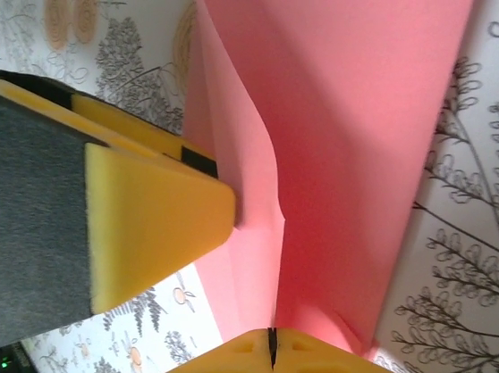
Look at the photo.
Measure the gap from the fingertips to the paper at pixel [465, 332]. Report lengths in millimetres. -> Approximately 47 millimetres.
